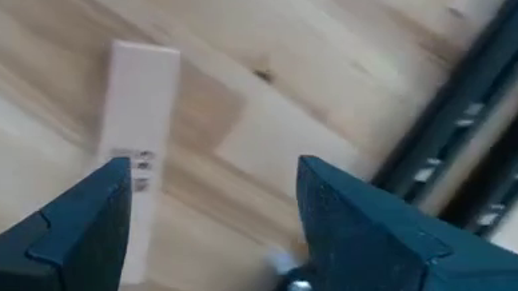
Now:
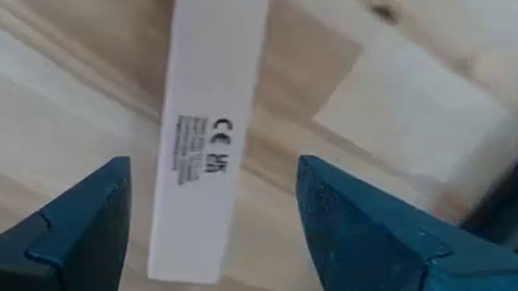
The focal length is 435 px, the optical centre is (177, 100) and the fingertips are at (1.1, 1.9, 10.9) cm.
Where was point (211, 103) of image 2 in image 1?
[137, 138]
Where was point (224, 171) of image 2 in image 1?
[146, 191]
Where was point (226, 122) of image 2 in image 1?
[149, 153]
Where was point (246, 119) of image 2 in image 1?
[163, 152]
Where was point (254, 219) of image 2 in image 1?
[171, 231]
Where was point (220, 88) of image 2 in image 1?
[144, 127]
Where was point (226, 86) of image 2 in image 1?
[148, 126]
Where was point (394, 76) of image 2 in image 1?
[273, 121]
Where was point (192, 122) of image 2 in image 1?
[122, 153]
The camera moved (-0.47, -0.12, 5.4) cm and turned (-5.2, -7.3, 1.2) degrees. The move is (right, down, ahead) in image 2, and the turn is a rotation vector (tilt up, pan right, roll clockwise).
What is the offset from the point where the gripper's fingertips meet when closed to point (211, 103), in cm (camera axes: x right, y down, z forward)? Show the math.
In image 1: (137, 138)
Lens distortion: small
Without the rotation = (137, 138) rotated by (5.2, 7.3, -1.2) degrees = (193, 99)
Parallax in x = 193 - 211 = -18 px
Pixels from centre = 193 - 177 = 16 px
Depth = (focal length * move right - pixels from centre * move ahead) / parallax = (435 * (-0.47) - 16 * 5.4) / (-18) = (-204.45 - 86.4) / (-18) = -290.85 / (-18) = 16.2 cm
Right of the camera = (x - centre x) * depth / focal length = (211 - 177) * 16.2 / 435 = 1.3 cm
Down from the camera = (y - centre y) * depth / focal length = (103 - 100) * 16.2 / 435 = 0.1 cm
From the fingertips = (right, down, depth) - fingertips = (1.3, 0.1, 16.2) - (1.1, 1.9, 10.9) = (0.2, -1.8, 5.3) cm
Is that point where the fingertips would close? no
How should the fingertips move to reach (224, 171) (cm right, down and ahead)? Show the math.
In image 1: (146, 191)
Lens distortion: small
Without the rotation = (146, 191) rotated by (5.2, 7.3, -1.2) degrees = (203, 150)
Parallax in x = 203 - 224 = -21 px
Pixels from centre = 203 - 177 = 26 px
Depth = (focal length * move right - pixels from centre * move ahead) / parallax = (435 * (-0.47) - 26 * 5.4) / (-21) = (-204.45 - 140.4) / (-21) = -344.85 / (-21) = 16.4 cm
Right of the camera = (x - centre x) * depth / focal length = (224 - 177) * 16.4 / 435 = 1.8 cm
Down from the camera = (y - centre y) * depth / focal length = (171 - 100) * 16.4 / 435 = 2.7 cm
From the fingertips = (right, down, depth) - fingertips = (1.8, 2.7, 16.4) - (1.1, 1.9, 10.9) = (0.7, 0.8, 5.5) cm
Is that point where the fingertips would close? no
